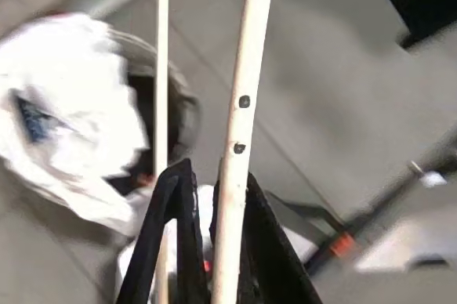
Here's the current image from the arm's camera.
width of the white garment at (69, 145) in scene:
28 centimeters
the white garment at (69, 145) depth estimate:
87 centimeters
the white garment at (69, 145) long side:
42 centimeters
